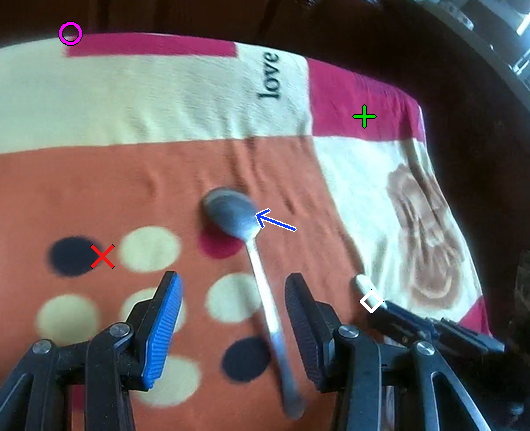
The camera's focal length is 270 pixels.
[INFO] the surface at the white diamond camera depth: 20.5 cm
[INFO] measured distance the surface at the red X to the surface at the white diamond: 20.4 cm
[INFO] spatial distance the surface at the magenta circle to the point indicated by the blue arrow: 61.3 cm
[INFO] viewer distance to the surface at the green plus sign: 31.6 cm
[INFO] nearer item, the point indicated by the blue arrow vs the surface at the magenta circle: the point indicated by the blue arrow
